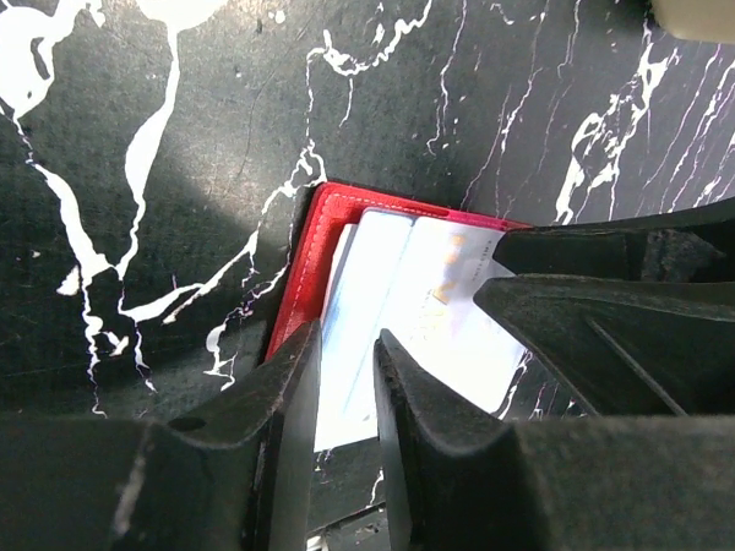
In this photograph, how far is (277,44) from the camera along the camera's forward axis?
120 mm

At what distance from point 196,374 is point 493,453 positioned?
12.8 cm

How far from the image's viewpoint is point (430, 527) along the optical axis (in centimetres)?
6.0

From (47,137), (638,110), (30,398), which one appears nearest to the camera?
(47,137)

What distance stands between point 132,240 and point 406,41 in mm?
96

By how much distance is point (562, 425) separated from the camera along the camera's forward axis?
0.034m

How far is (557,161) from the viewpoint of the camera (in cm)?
21.9

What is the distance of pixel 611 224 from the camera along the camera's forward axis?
18.5cm

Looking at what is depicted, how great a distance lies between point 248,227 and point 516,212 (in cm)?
12.9

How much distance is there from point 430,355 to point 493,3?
13.5 cm

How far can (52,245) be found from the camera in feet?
0.353

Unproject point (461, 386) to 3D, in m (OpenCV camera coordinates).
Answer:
(0.046, 0.054, 0.236)

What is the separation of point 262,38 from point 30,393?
10.7 centimetres

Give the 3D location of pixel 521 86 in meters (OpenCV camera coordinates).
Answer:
(0.058, -0.071, 0.182)

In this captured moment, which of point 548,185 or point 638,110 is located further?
point 638,110

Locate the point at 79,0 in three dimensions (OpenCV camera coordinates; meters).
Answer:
(-0.057, -0.055, 0.092)

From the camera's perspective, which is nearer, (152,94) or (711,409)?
(152,94)

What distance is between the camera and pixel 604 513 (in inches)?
1.20

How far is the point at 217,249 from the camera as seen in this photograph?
0.134 meters

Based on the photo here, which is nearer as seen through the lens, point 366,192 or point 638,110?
point 366,192

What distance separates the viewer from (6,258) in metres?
0.103

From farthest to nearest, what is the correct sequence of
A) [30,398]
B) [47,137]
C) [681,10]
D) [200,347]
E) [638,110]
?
[638,110]
[681,10]
[200,347]
[30,398]
[47,137]

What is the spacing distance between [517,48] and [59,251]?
16.0 centimetres
